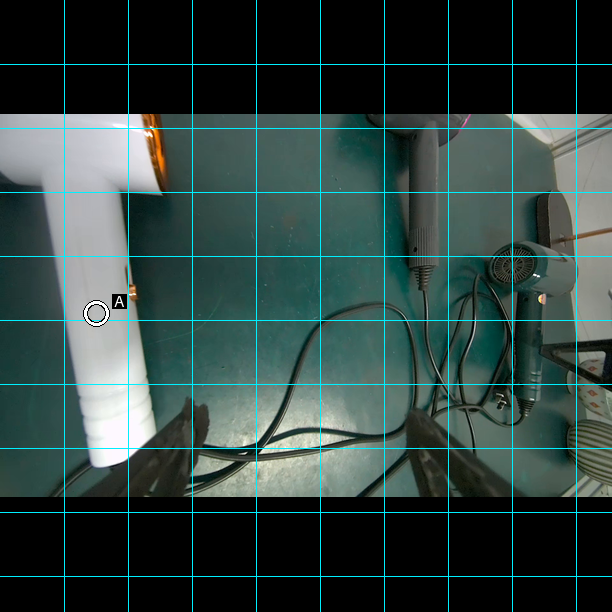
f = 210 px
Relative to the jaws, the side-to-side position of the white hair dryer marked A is 11.8 centimeters to the left.
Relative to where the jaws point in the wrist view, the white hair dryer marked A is 2.6 centimeters up.
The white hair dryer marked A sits 12.3 centimeters from the camera.
